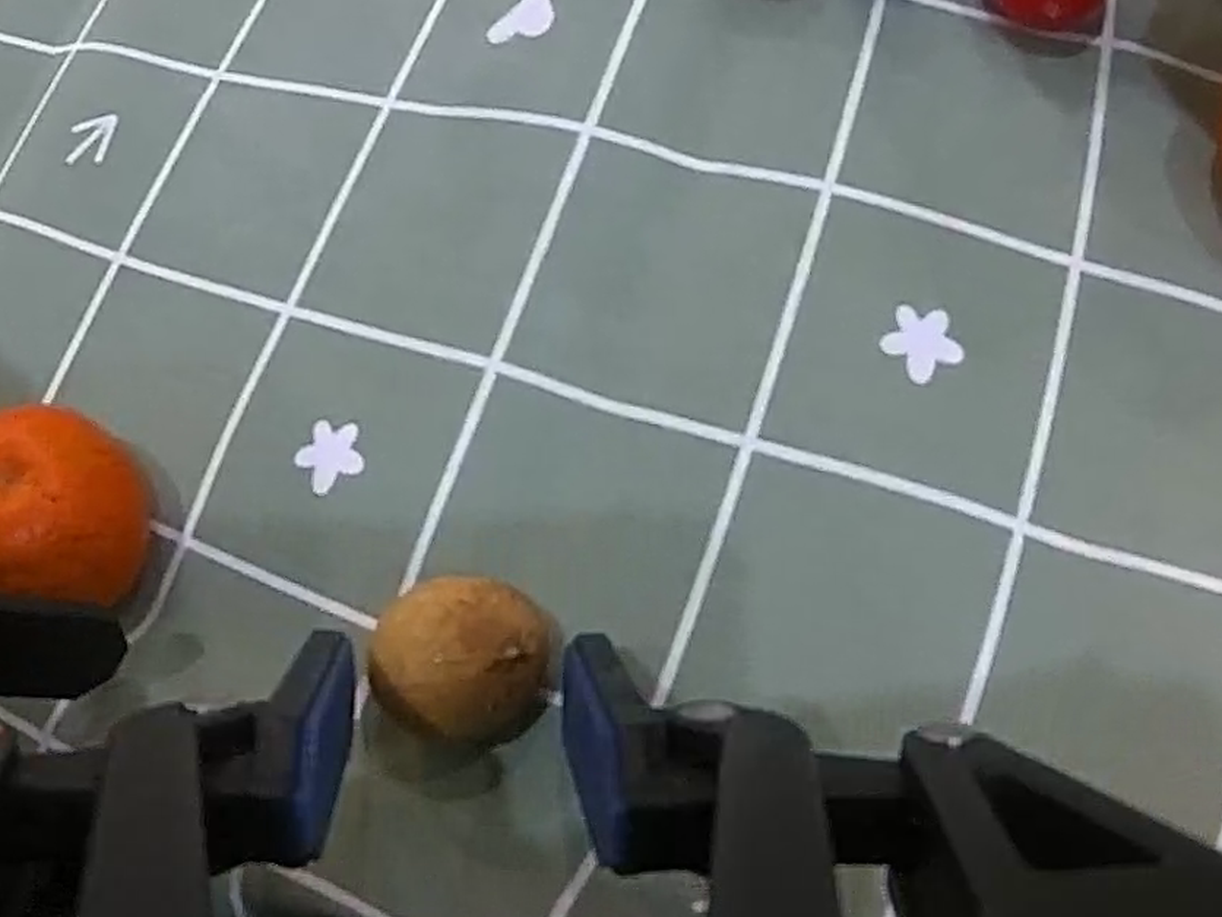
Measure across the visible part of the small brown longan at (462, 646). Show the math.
Physical size: about 2.7 cm
Edge pixels: (438, 745), (480, 576)
Size in the image = sqrt((480 - 438)^2 + (745 - 576)^2) = 174 px
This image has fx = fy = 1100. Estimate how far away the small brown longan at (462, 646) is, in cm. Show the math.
Depth = focal length * physical size / size in the image = 1100 * 2.7 / 174 = 17.1 cm
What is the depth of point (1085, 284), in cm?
16.8
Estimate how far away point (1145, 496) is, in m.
0.153
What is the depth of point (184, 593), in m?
0.202
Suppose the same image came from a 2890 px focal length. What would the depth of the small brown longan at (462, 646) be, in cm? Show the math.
Depth = focal length * physical size / size in the image = 2890 * 2.7 / 174 = 44.8 cm
